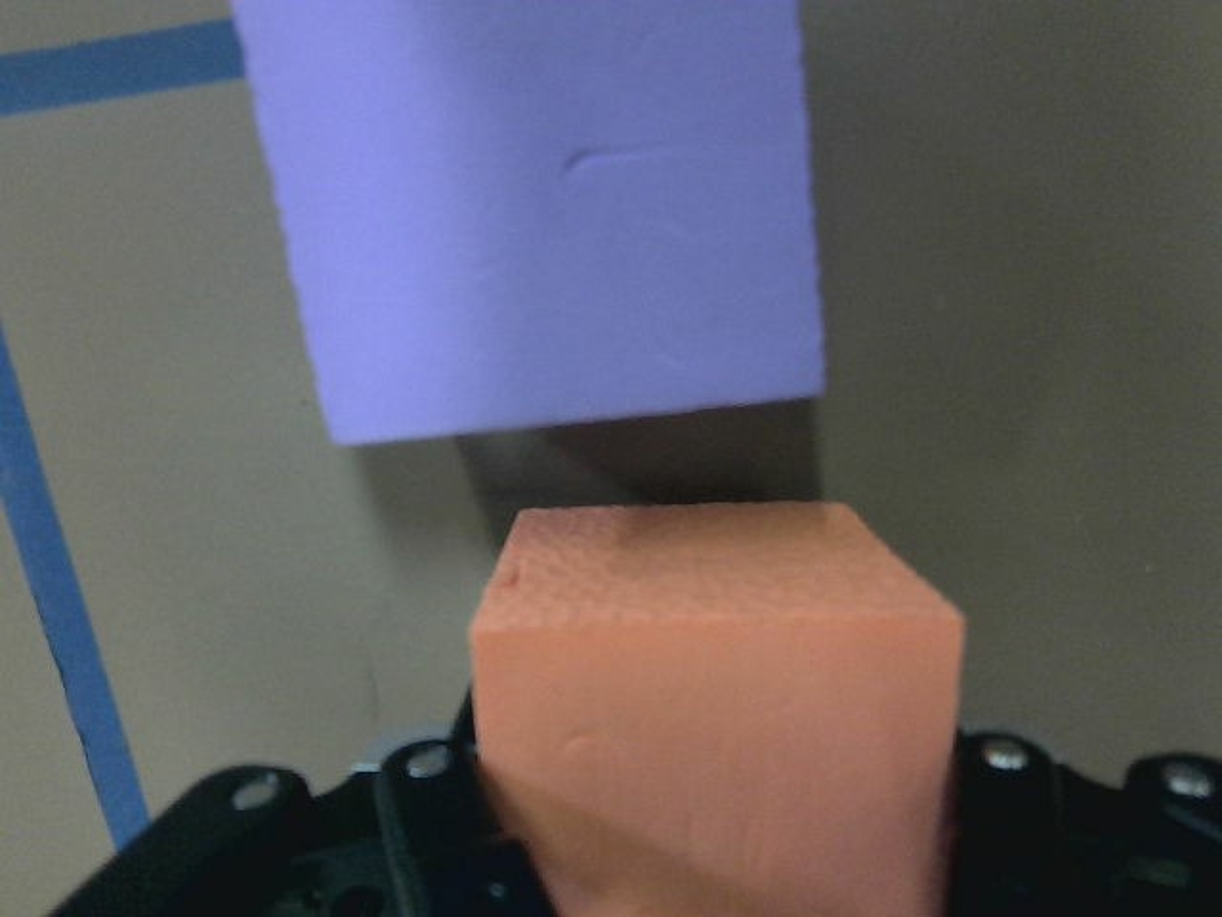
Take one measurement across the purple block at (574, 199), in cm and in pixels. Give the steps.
Real size ≈ 5.8 cm
Opposite edges: (282, 223), (811, 180)
Size in the image = √((811 − 282)² + (223 − 180)²) = 531 px
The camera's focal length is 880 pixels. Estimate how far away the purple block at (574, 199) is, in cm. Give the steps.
Distance from the camera = focal length × real size ÷ size in the image = 880 × 5.8 ÷ 531 = 9.6 cm
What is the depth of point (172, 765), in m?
0.17
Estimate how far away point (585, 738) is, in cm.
10.9
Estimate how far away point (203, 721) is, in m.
0.17
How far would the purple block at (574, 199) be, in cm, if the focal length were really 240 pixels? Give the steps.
Distance from the camera = focal length × real size ÷ size in the image = 240 × 5.8 ÷ 531 = 2.6 cm
